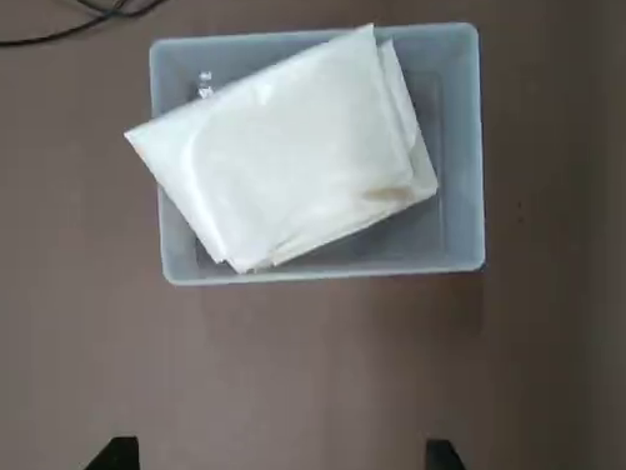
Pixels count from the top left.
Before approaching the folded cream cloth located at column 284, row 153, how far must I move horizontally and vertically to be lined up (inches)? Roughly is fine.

left 1 inch; up 6 inches

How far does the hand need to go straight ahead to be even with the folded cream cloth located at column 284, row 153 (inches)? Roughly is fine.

about 13 inches

